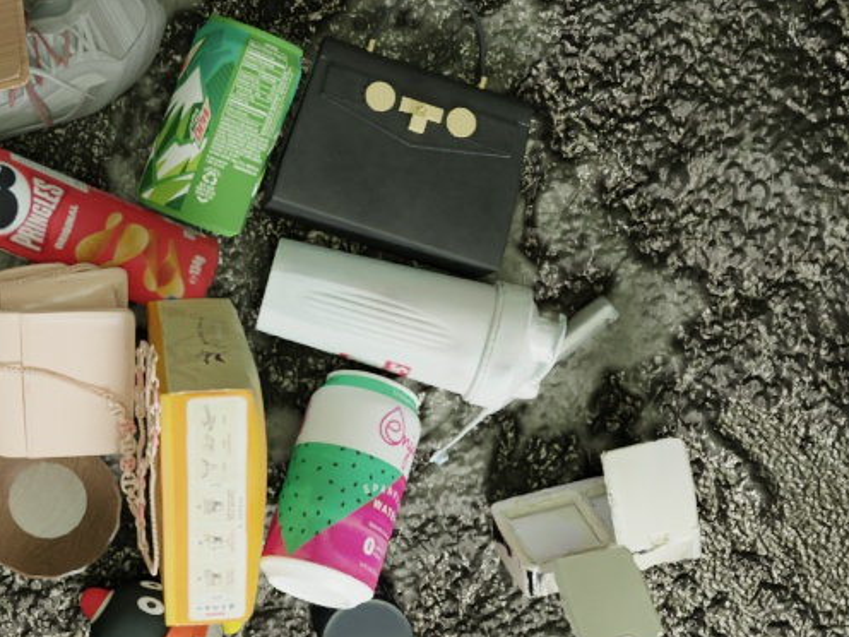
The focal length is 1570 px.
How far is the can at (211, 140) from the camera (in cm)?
115.2
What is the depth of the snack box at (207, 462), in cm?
114.5
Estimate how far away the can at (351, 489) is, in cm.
118.4
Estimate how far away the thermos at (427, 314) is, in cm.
118.5
